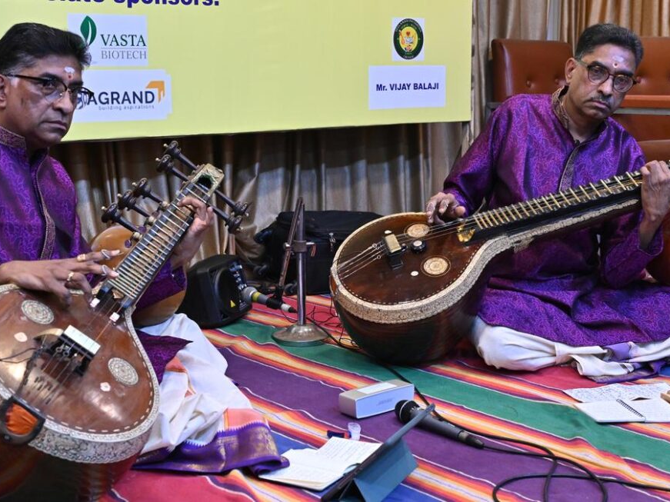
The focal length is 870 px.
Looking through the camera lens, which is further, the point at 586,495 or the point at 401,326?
the point at 401,326

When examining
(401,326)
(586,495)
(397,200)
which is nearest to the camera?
(586,495)

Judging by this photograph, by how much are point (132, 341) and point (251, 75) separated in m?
2.18

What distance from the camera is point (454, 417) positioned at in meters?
2.59

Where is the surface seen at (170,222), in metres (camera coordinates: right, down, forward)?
(-0.41, -0.07, 2.15)

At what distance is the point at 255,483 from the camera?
2.12 metres

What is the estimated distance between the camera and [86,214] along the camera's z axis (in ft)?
12.7

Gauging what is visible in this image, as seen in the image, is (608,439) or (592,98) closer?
(608,439)

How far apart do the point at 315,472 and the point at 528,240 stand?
1132 millimetres

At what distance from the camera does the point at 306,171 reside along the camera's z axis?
468cm

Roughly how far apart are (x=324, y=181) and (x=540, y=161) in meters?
1.82

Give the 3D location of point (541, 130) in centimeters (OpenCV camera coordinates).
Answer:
(73, -43, 307)

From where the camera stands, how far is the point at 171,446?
215cm

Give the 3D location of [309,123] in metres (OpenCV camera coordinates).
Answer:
(-0.12, -0.61, 4.12)

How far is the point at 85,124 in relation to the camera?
3.44 metres

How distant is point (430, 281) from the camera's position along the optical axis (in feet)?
9.19

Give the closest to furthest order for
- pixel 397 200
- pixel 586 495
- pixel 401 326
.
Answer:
pixel 586 495, pixel 401 326, pixel 397 200

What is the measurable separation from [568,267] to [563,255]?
0.21 ft

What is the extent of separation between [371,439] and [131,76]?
1921 mm

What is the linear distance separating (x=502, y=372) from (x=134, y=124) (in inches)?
70.4

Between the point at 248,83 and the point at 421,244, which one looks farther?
the point at 248,83

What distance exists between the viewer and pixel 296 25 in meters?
4.00

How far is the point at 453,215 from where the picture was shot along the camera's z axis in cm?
296
